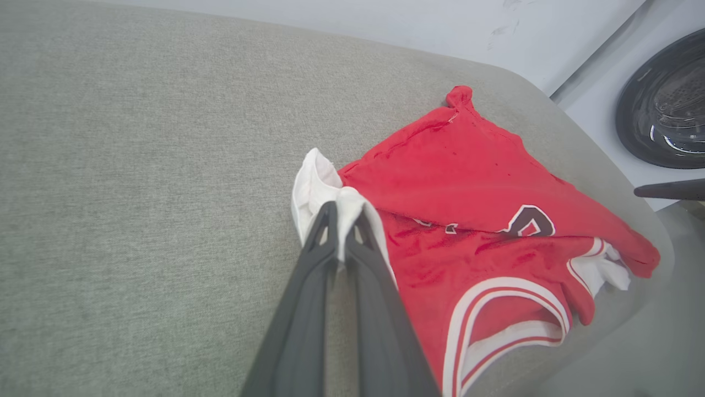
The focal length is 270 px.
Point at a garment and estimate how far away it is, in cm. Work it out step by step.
Location: (508, 246)
Opposite edges: (409, 125), (562, 339)
Apparent size = √((562 − 409)² + (339 − 125)²) = 263 px
Physical size ≈ 24.4 cm
Depth = focal length × physical size / apparent size = 270 × 24.4 / 263 = 25.0 cm
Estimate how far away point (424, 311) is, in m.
0.195
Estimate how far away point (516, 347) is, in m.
0.215
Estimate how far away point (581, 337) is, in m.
0.253
